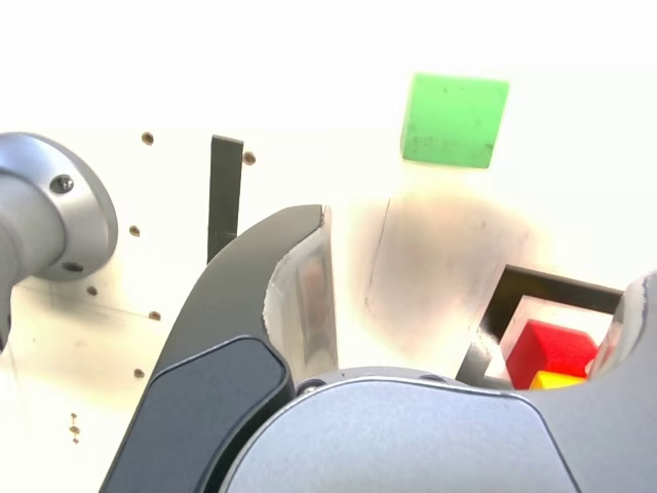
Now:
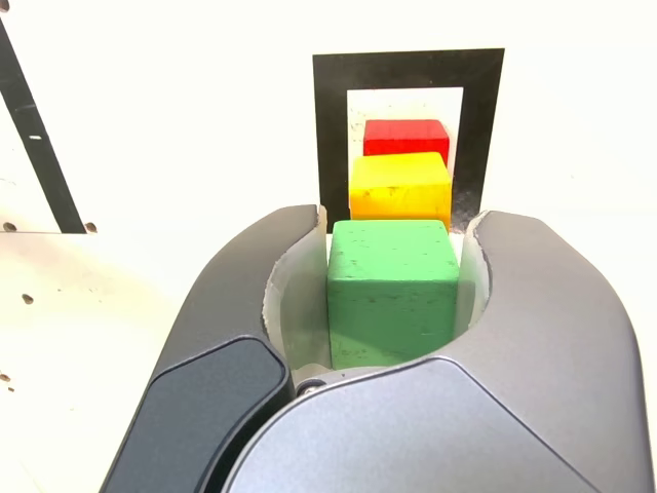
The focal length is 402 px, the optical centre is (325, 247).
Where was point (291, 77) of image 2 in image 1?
[480, 274]
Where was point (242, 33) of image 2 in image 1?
[454, 235]
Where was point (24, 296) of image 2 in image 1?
[136, 370]
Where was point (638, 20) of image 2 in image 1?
out of view
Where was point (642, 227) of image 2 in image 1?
out of view
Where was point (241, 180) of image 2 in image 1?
[400, 332]
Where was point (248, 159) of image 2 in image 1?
[415, 320]
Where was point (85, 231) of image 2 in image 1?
hidden
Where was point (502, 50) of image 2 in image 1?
out of view
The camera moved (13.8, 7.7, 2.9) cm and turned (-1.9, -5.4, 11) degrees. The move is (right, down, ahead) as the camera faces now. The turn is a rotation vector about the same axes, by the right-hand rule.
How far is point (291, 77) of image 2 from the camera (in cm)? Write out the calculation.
In image 1: (480, 274)
Lens distortion: small
Without the rotation = (480, 274) rotated by (1.9, 5.4, -11) degrees = (526, 227)
Shift in x = 526 - 291 = 235 px
Pixels from centre = 526 - 325 = 201 px
Depth = (focal length * move right - pixels from centre * move ahead) / shift = (402 * 13.8 - 201 * 2.9) / 235 = (5547.6 - 582.9) / 235 = 4964.7 / 235 = 21.1 cm
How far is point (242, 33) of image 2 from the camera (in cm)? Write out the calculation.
In image 1: (454, 235)
Lens distortion: small
Without the rotation = (454, 235) rotated by (1.9, 5.4, -11) degrees = (491, 192)
Shift in x = 491 - 242 = 249 px
Pixels from centre = 491 - 325 = 166 px
Depth = (focal length * move right - pixels from centre * move ahead) / shift = (402 * 13.8 - 166 * 2.9) / 249 = (5547.6 - 481.4) / 249 = 5066.2 / 249 = 20.3 cm
